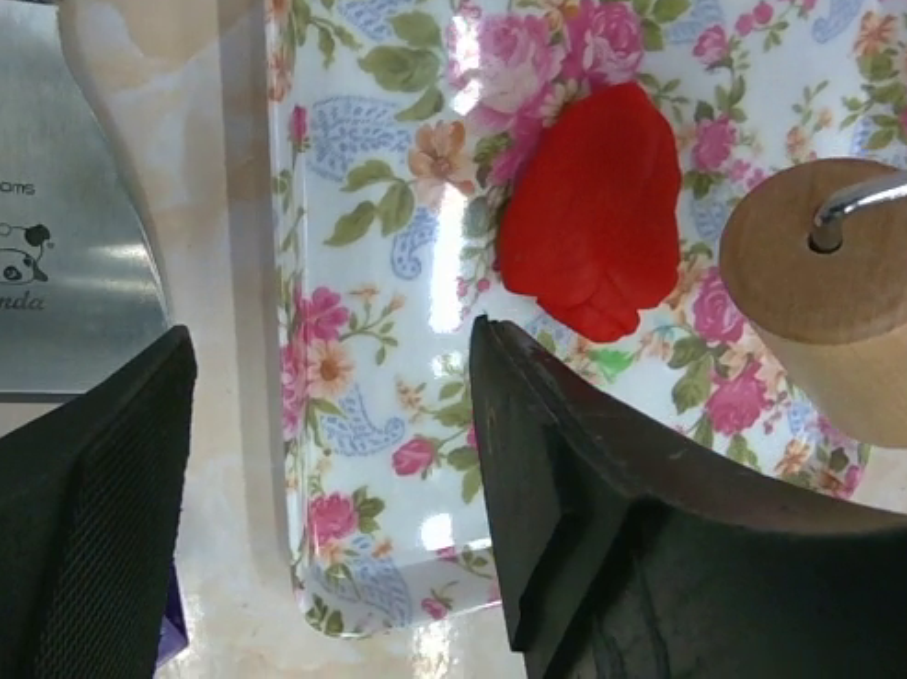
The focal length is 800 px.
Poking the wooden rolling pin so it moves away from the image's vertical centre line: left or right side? Left
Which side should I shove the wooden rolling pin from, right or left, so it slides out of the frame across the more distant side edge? Right
